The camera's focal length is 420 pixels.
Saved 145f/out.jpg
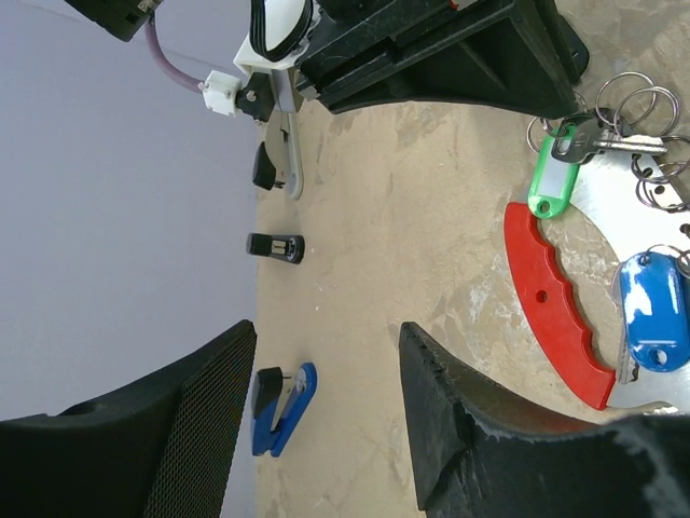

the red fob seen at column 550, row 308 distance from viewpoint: 21.4 centimetres
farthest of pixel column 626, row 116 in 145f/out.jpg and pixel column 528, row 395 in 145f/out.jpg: Pixel column 528, row 395 in 145f/out.jpg
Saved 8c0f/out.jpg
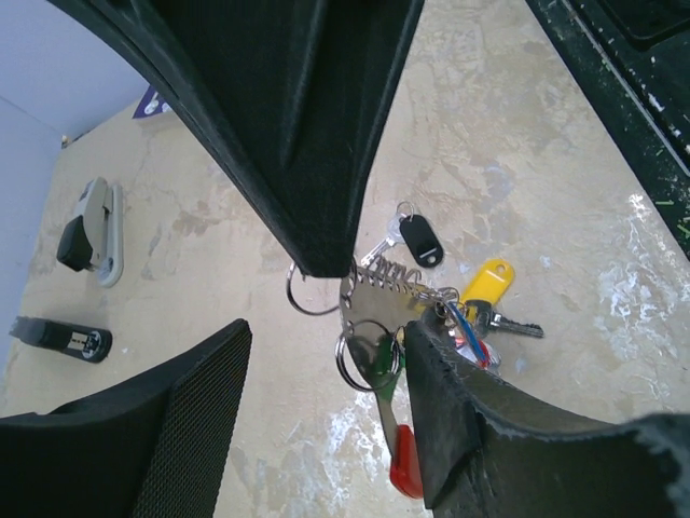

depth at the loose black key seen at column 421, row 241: 32.0 centimetres
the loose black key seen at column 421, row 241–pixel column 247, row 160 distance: 23.5 centimetres
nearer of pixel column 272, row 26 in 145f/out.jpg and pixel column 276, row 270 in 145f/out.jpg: Pixel column 272, row 26 in 145f/out.jpg
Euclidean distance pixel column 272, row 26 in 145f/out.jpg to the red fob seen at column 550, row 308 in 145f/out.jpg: 18.6 centimetres
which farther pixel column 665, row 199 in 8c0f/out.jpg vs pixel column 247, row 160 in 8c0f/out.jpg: Pixel column 665, row 199 in 8c0f/out.jpg
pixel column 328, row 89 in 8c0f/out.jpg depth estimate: 10.4 centimetres
